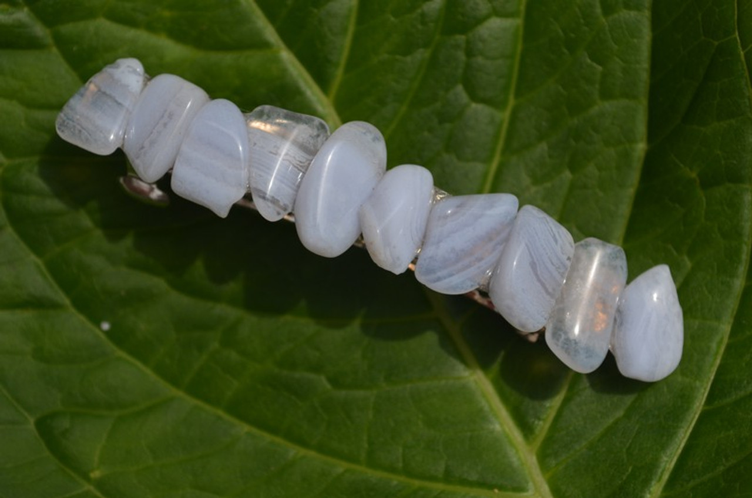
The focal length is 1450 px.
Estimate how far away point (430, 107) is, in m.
0.20
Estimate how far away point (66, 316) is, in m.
0.20
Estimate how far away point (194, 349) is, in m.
0.20
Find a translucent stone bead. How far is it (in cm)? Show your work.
Location: (338, 189)
Endpoints: (313, 252), (367, 123)
Size in the image = √((367 − 313)² + (252 − 123)²) = 140 px
True size ≈ 1.8 cm
Depth = focal length × true size ÷ size in the image = 1450 × 1.8 ÷ 140 = 18.6 cm
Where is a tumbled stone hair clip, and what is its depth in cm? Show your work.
Location: (381, 212)
Endpoints: (79, 90), (679, 334)
Size in the image = √((679 − 79)² + (334 − 90)²) = 648 px
True size ≈ 8.3 cm
Depth = focal length × true size ÷ size in the image = 1450 × 8.3 ÷ 648 = 18.6 cm
